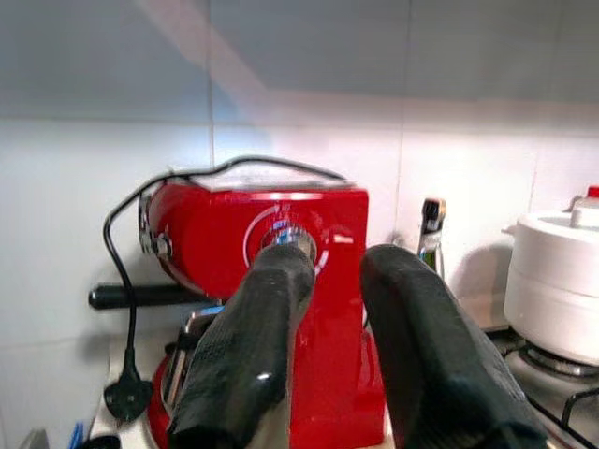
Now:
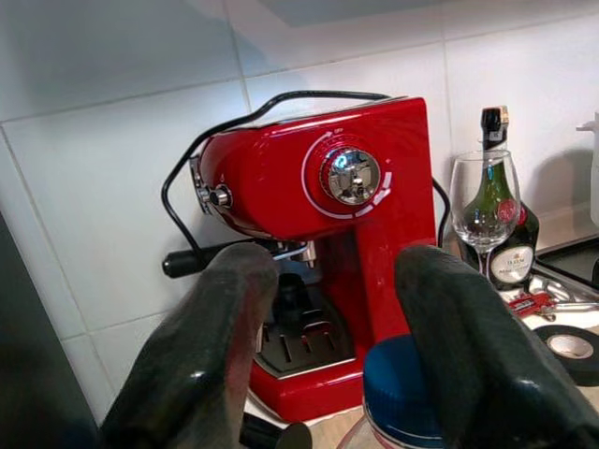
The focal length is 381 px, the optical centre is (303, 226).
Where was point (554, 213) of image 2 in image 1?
[476, 298]
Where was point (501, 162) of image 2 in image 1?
[433, 250]
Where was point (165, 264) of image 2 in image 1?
[91, 295]
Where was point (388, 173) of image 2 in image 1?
[326, 252]
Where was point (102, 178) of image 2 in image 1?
[45, 192]
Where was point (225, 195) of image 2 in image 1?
[166, 246]
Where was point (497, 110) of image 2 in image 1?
[437, 203]
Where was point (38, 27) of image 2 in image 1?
[13, 34]
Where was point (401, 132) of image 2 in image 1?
[343, 218]
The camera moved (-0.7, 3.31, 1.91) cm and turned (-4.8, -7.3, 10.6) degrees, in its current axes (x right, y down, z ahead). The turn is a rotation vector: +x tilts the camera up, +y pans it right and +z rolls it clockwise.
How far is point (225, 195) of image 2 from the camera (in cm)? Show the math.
Match in image 1: (166, 246)
Lens distortion: small
With the camera's turn undone = (166, 246) rotated by (4.8, 7.3, -10.6) degrees = (222, 234)
Disparity in y = 234 − 195 = 39 px
Pixels from centre = 234 − 226 = 8 px
Depth = (focal length × move down − pixels from centre × move ahead) / disparity = (381 × 3.31 − 8 × 1.91) / 39 = (1261.11 − 15.28) / 39 = 1245.83 / 39 = 31.9 cm
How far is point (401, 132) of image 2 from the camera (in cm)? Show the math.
Match in image 1: (343, 218)
Lens distortion: small
With the camera's turn undone = (343, 218) rotated by (4.8, 7.3, -10.6) degrees = (388, 174)
Disparity in y = 174 − 132 = 42 px
Pixels from centre = 174 − 226 = -52 px
Depth = (focal length × move down − pixels from centre × move ahead) / disparity = (381 × 3.31 − (-52) × 1.91) / 42 = (1261.11 − (-99.32)) / 42 = 1360.43 / 42 = 32.4 cm
